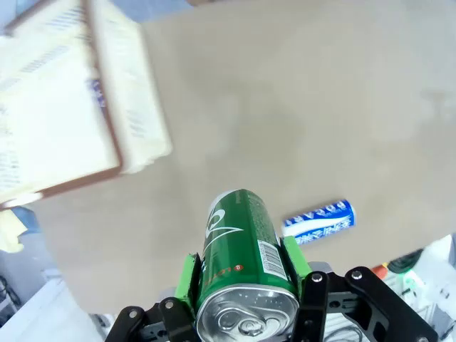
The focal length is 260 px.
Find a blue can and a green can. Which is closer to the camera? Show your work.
Blue can: pixel (318, 219), depth: about 44.4 cm
Green can: pixel (238, 249), depth: about 11.9 cm
Depths: 11.9 < 44.4
Closer to the camera: green can
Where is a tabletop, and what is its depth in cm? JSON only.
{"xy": [285, 107], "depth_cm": 42.9}
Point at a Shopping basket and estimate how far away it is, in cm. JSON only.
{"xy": [63, 107], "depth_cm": 42.5}
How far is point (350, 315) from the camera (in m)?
0.097
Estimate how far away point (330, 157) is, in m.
0.451
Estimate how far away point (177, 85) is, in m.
0.419
